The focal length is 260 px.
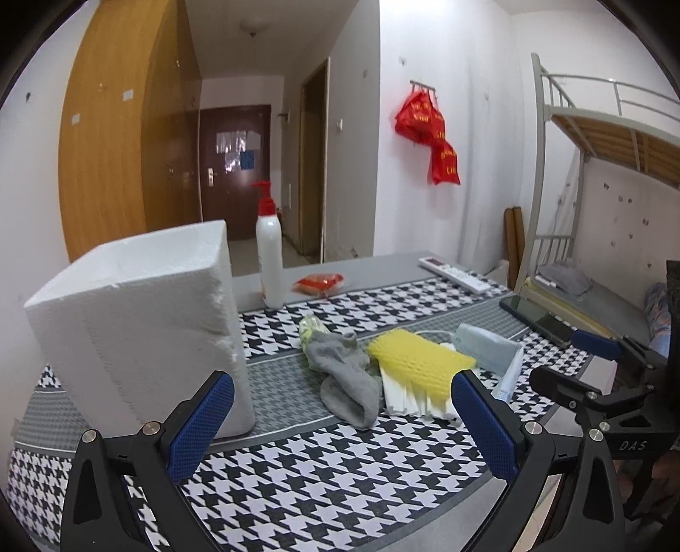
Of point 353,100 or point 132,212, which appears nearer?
point 132,212

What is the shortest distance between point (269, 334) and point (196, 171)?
11.612 ft

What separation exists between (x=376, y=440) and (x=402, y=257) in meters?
0.531

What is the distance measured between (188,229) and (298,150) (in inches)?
108.80

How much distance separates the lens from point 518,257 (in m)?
1.997

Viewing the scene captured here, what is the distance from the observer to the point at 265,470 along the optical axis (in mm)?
175

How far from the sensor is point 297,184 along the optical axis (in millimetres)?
2752

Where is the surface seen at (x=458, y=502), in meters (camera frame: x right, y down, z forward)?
(0.092, 0.164, 0.143)

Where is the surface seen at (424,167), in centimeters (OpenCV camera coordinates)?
(50.9, -78.9, 142.1)

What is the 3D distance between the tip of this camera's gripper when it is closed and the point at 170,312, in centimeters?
10.9

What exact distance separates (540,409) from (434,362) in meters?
0.149

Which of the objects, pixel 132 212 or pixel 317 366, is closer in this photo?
pixel 317 366

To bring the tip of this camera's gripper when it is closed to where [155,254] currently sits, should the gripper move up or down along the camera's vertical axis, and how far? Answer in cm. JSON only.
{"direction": "up", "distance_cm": 8.3}

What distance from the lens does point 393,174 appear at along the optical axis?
1.368 metres

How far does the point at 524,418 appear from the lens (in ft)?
0.685

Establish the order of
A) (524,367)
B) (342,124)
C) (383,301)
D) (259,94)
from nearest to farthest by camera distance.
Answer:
(524,367) < (383,301) < (342,124) < (259,94)

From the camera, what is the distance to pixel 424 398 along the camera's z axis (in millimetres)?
238

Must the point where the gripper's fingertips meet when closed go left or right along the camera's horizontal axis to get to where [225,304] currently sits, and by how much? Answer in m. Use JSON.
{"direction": "left", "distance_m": 0.077}

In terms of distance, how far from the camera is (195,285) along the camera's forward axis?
138 millimetres

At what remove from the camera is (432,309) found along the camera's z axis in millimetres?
423

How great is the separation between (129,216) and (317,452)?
1.428 meters

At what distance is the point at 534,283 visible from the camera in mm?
1251

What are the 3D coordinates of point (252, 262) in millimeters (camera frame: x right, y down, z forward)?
(-1010, -373, 2804)

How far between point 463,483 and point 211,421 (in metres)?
0.200

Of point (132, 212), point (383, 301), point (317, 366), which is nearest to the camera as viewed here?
point (317, 366)

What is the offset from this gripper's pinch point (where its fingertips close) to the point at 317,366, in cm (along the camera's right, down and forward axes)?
(-2.5, 3.6, 12.5)

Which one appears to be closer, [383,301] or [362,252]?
[383,301]
